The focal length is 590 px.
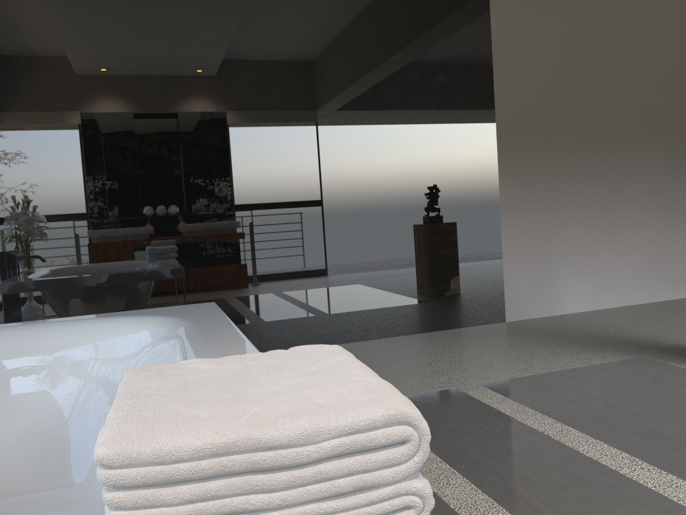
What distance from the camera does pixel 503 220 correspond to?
164 inches

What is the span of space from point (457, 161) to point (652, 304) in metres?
1.93

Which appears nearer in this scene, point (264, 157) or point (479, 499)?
point (479, 499)

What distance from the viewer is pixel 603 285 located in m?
4.45

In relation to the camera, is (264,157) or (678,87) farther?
(678,87)

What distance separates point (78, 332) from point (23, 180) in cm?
154

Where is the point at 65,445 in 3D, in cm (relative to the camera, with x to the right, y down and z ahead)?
(-91, 63, 194)

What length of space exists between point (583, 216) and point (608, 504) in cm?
312

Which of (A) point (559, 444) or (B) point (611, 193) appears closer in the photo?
(A) point (559, 444)

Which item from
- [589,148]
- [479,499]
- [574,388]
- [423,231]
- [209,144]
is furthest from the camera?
[589,148]

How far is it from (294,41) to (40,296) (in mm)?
2094

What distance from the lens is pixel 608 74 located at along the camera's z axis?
4395 millimetres

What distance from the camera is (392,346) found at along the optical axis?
3.66m

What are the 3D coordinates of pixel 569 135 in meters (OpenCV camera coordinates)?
(1.64, -0.84, 4.30)

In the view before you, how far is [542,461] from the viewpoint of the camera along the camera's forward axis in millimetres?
1877

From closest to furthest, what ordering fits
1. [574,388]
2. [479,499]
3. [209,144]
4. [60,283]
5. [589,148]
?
[479,499] < [574,388] < [60,283] < [209,144] < [589,148]

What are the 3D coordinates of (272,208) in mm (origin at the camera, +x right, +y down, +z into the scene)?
(-431, -262, 3653)

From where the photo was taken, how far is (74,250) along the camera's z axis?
3.31 m

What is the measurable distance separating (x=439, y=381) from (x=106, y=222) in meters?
2.03

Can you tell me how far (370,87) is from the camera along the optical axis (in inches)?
150

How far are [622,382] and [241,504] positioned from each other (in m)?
2.52

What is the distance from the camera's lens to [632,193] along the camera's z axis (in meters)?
4.50

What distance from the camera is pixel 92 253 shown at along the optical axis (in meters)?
3.34
